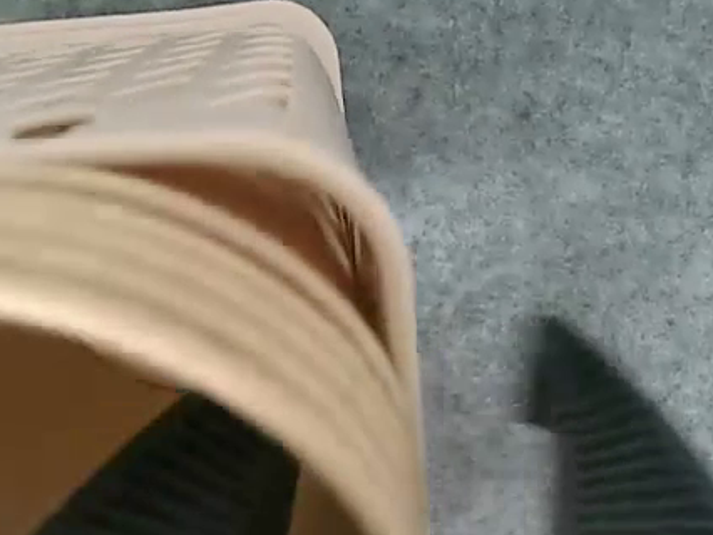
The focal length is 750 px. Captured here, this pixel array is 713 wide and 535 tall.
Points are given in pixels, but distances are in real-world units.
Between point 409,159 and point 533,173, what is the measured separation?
4.1 centimetres

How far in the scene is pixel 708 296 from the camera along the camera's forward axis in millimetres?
252

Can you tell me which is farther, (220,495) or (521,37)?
(521,37)

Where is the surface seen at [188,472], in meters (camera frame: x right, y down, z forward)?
(-0.021, 0.025, 0.097)

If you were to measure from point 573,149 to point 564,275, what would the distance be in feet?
0.14

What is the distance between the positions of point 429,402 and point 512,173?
8.3 centimetres

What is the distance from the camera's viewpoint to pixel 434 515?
0.884 ft

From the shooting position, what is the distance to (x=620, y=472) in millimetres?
95

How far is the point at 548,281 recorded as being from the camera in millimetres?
249

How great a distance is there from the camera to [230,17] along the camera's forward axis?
22.8 centimetres

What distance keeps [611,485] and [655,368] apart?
0.592ft

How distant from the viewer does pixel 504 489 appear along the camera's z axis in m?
0.27

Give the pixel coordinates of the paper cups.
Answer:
(191, 305)

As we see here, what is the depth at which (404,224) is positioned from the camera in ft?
0.80

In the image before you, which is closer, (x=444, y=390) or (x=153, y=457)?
(x=153, y=457)

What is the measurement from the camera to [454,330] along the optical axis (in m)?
0.25

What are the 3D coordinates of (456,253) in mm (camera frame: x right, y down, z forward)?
(33, -5, 246)
